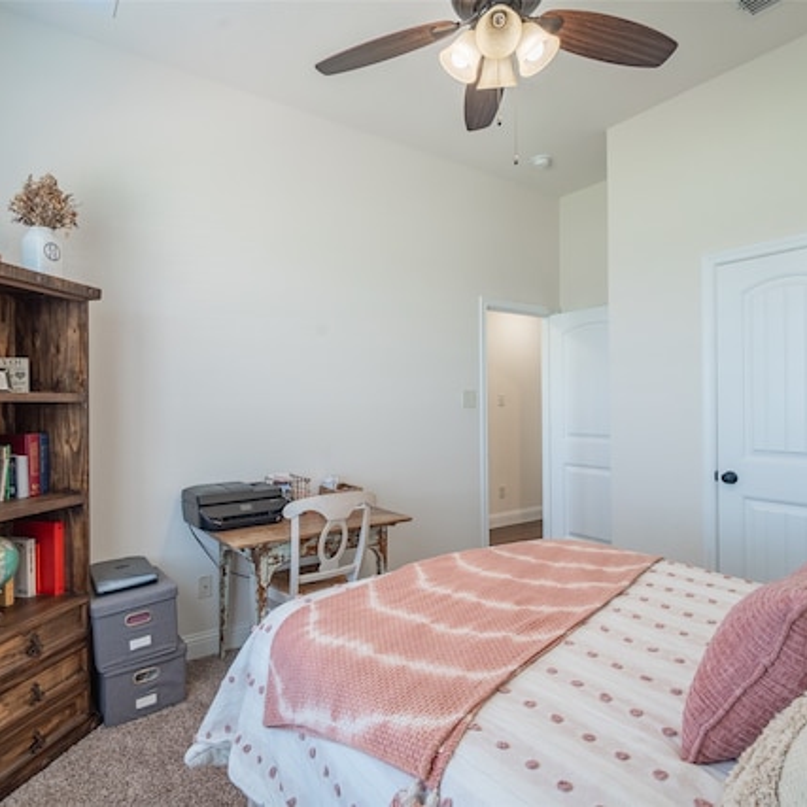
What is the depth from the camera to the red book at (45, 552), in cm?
206.6
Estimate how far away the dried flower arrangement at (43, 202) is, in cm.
205.9
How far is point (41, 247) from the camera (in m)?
2.031
